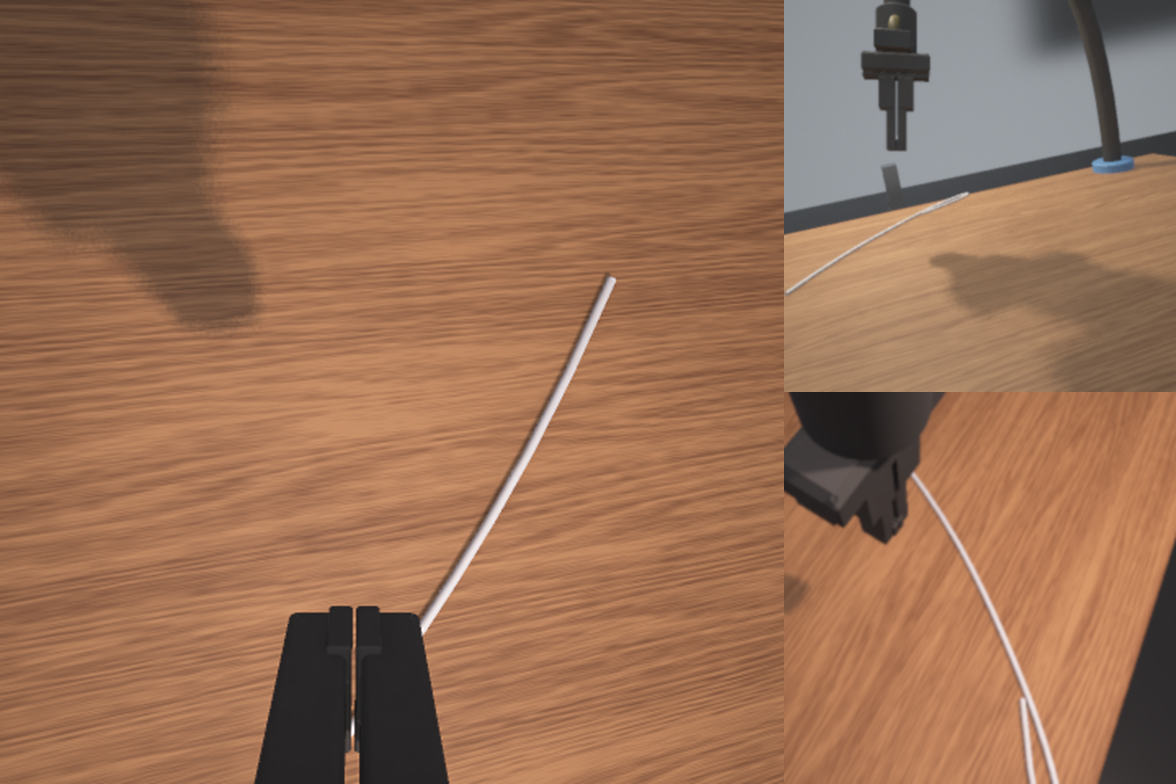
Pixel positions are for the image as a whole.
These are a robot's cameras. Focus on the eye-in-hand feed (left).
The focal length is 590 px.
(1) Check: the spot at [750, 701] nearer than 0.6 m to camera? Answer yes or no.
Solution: yes
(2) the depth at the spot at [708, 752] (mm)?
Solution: Depth: 332 mm.
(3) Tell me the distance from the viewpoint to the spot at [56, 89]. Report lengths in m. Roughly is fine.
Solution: Roughly 0.26 m from the viewpoint.
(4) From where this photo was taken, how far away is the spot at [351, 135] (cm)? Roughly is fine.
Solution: 29 cm, roughly.
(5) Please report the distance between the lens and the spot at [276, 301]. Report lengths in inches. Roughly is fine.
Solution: Roughly 11 in.
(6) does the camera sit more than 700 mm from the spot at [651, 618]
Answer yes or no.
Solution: no
